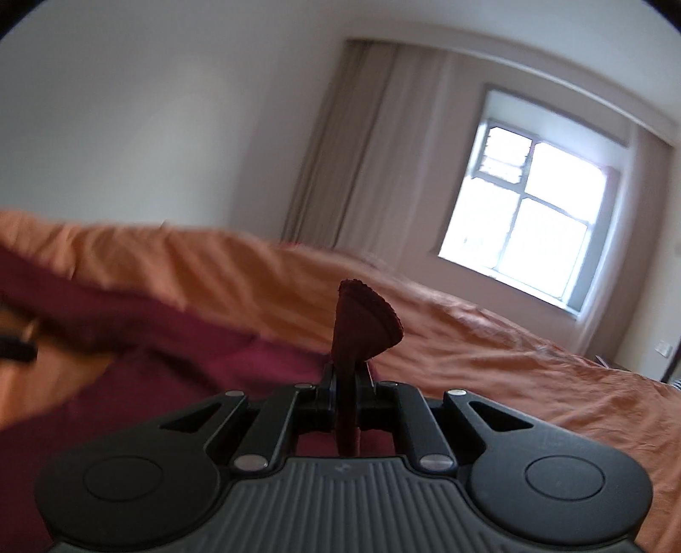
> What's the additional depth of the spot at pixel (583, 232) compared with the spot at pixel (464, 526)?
approximately 2.41 m
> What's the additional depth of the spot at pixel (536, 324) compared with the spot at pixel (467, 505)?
approximately 2.25 m
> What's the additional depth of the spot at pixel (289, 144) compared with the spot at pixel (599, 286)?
approximately 0.56 m
